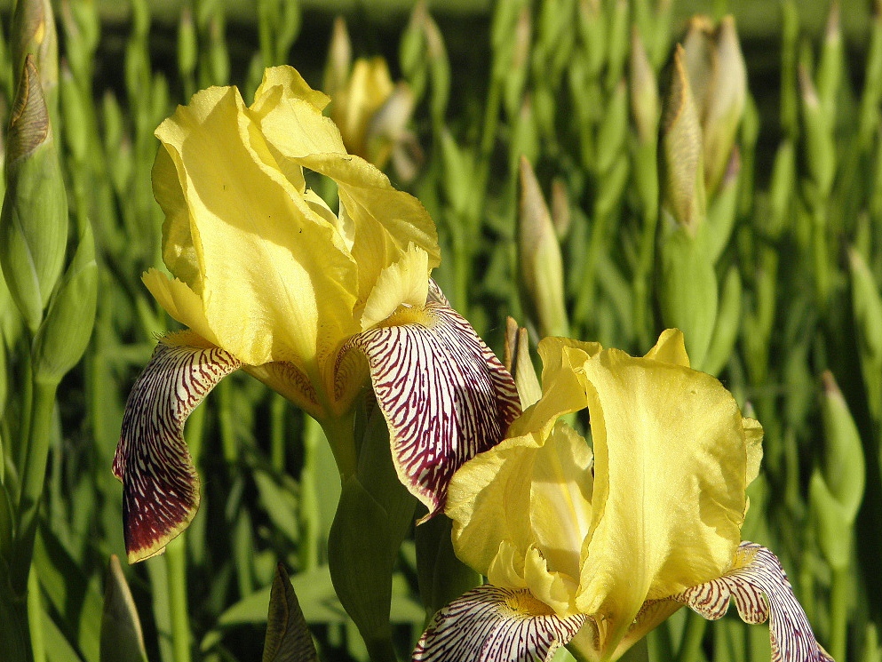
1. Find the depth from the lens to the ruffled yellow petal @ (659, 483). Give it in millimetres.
about 297 millimeters
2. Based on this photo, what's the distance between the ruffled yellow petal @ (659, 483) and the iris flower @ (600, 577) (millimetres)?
about 21 millimeters
